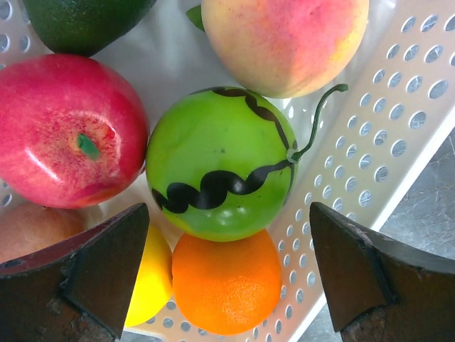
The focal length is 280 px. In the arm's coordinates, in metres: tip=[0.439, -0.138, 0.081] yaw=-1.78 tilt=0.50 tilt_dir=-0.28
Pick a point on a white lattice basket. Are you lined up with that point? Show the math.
White lattice basket: pixel (382, 128)
Going straight down, the gripper lands at: (227, 206)
Error right in the picture ≈ 0.083 m
Error up in the picture ≈ 0.039 m
Picture right, in the arm's axes = (cos(yaw), sin(yaw)) = (cos(-1.78), sin(-1.78)) = (-0.208, -0.978)
Picture up, in the arm's axes = (-sin(yaw), cos(yaw)) = (0.978, -0.208)
Move = error right * picture right + error up * picture up = 0.083 * (-0.208, -0.978) + 0.039 * (0.978, -0.208) = (0.021, -0.089) m
New position = tip + move = (0.439, -0.138) + (0.021, -0.089) = (0.460, -0.227) m
Length of the move = sqrt(0.021^2 + (-0.089)^2) = 0.091 m
Lined up (within 0.02 m)? 0.091 >= 0.02, so no
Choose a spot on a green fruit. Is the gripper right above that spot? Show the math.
Green fruit: pixel (222, 160)
Going straight down, the gripper lands at: (227, 206)
Error right in the picture ≈ -0.003 m
Error up in the picture ≈ 0.034 m
Picture right, in the arm's axes = (cos(yaw), sin(yaw)) = (cos(-1.78), sin(-1.78)) = (-0.208, -0.978)
Picture up, in the arm's axes = (-sin(yaw), cos(yaw)) = (0.978, -0.208)
Move = error right * picture right + error up * picture up = -0.003 * (-0.208, -0.978) + 0.034 * (0.978, -0.208) = (0.034, -0.004) m
New position = tip + move = (0.439, -0.138) + (0.034, -0.004) = (0.473, -0.142) m
Length of the move = sqrt(0.034^2 + (-0.004)^2) = 0.034 m
Lined up (within 0.02 m)? 0.034 >= 0.02, so no
